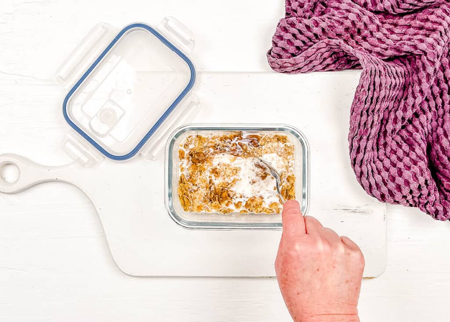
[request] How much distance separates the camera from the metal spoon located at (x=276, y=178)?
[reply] 0.710m from the camera.
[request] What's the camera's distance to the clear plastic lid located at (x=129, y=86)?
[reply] It's roughly 0.750m from the lens.
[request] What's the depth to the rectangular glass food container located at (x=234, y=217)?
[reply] Approximately 0.721m.
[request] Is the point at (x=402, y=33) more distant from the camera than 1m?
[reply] no
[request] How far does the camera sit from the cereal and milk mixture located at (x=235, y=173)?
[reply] Estimated at 0.710m.
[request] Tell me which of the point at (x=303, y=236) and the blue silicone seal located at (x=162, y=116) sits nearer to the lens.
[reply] The point at (x=303, y=236) is the nearer one.
